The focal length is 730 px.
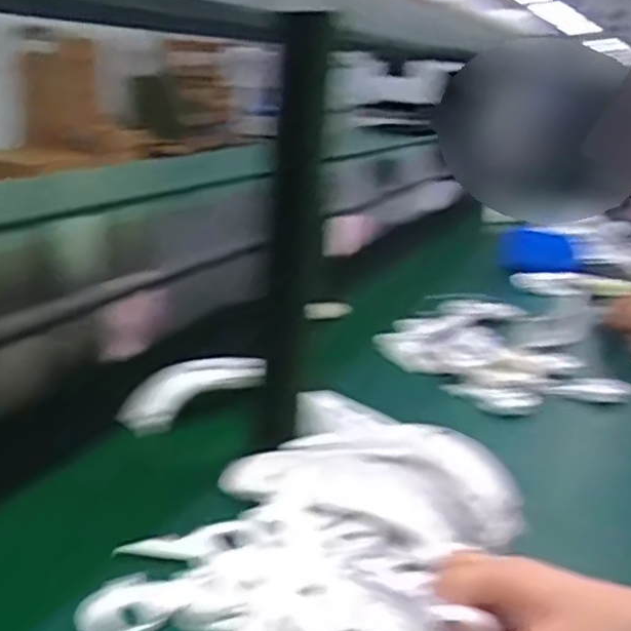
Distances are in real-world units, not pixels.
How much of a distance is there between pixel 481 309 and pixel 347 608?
736 mm

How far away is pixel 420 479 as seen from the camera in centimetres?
58.7

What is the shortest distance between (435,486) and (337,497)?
8.5cm

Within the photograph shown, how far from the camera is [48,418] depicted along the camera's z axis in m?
1.658

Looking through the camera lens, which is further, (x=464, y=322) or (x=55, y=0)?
(x=55, y=0)

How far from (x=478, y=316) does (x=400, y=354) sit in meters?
0.243

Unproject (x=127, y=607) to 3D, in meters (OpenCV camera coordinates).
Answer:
(-0.127, 0.197, 0.503)

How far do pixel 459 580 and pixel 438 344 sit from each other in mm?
597

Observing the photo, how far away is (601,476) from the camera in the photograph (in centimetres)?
85.8

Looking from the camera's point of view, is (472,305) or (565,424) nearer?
(565,424)

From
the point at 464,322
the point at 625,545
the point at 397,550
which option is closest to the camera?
the point at 397,550

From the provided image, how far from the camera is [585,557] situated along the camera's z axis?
849mm

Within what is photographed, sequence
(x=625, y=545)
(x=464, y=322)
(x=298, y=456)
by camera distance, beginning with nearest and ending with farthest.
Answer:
1. (x=298, y=456)
2. (x=625, y=545)
3. (x=464, y=322)

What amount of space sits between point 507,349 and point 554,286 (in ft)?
1.514

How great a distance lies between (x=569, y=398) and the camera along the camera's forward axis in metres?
0.878

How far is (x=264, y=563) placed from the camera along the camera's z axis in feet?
1.749

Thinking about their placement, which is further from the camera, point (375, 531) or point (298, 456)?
point (298, 456)

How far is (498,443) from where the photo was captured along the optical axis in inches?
33.77

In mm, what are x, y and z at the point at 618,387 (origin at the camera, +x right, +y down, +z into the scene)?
(378, 89, 911)

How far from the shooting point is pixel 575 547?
85.0 cm

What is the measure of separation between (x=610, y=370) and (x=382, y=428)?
54.6cm

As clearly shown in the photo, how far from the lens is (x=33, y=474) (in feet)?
5.266

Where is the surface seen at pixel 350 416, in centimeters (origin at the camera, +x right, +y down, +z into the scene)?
(3.3, 9.5, 69.4)
